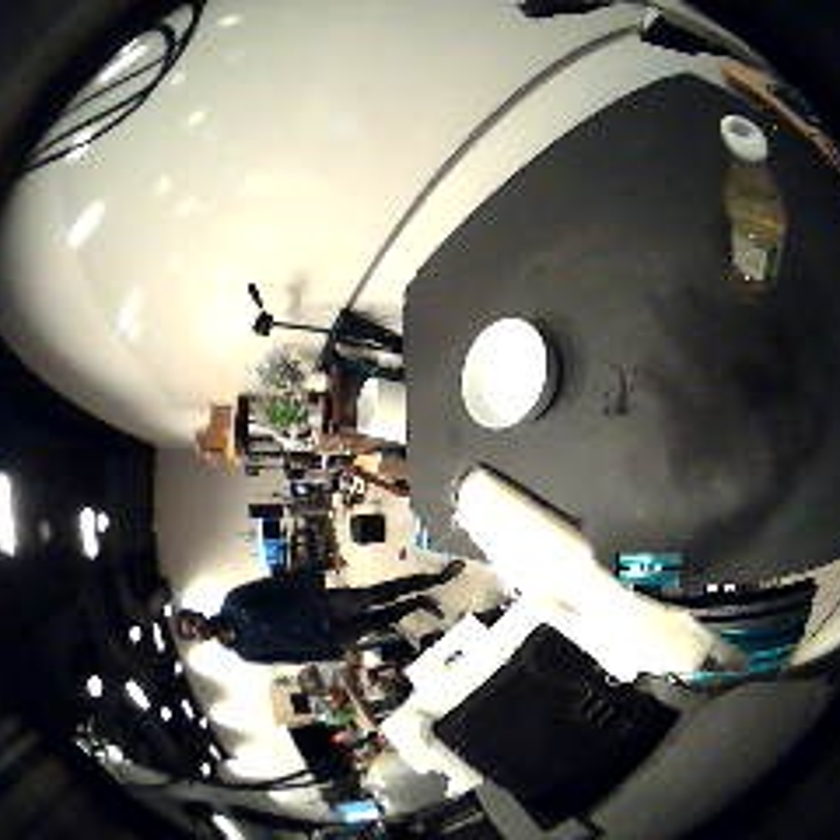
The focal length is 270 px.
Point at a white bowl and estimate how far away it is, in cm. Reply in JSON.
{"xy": [509, 376], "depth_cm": 49.6}
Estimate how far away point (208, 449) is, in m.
1.892
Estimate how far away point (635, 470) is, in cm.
30.6
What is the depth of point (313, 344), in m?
1.377
